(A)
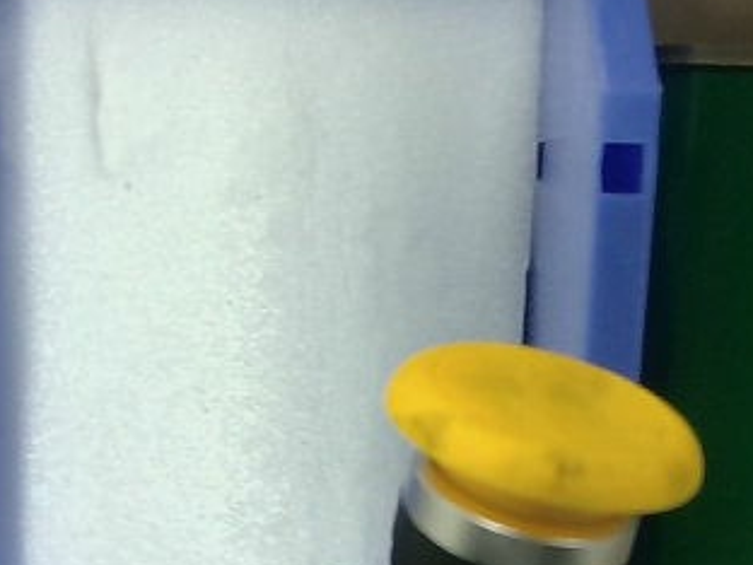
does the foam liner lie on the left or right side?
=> left
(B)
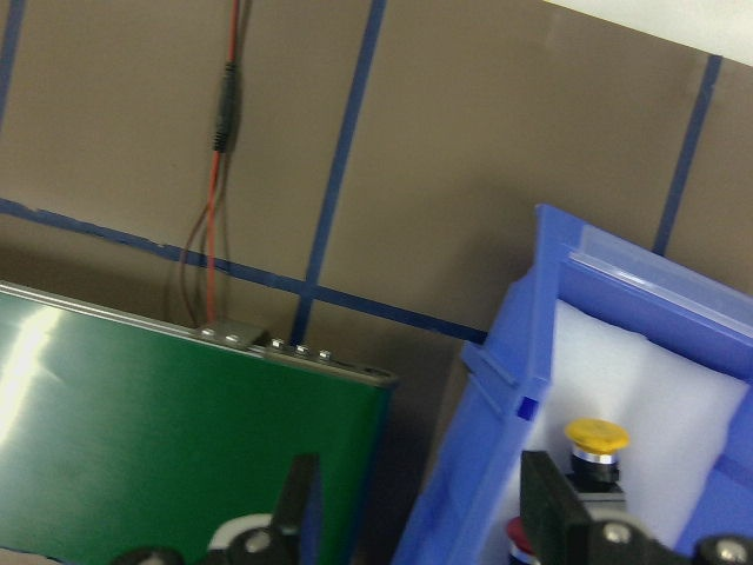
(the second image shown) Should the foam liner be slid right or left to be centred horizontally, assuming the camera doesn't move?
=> left
